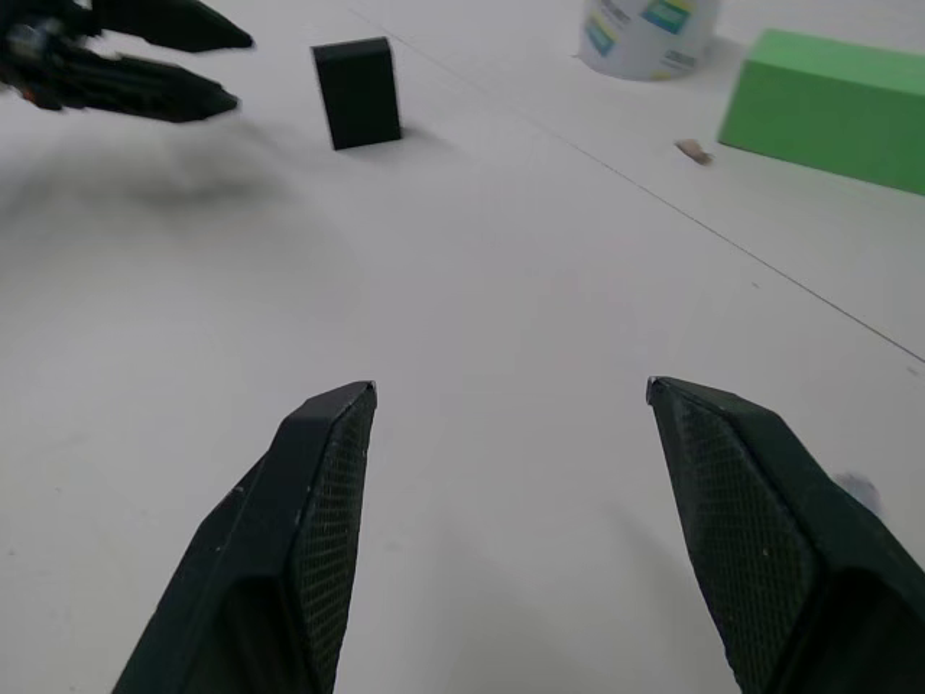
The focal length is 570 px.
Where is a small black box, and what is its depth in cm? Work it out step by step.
Pixel: (354, 71)
Opposite edges: (350, 42), (367, 143)
Size in pixels = √((367 − 350)² + (143 − 42)²) = 102 px
Physical size ≈ 5.5 cm
Distance = focal length × physical size / size in pixels = 570 × 5.5 / 102 = 30.7 cm
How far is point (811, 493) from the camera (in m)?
0.064
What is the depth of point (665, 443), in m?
0.099
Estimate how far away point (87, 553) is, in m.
0.180
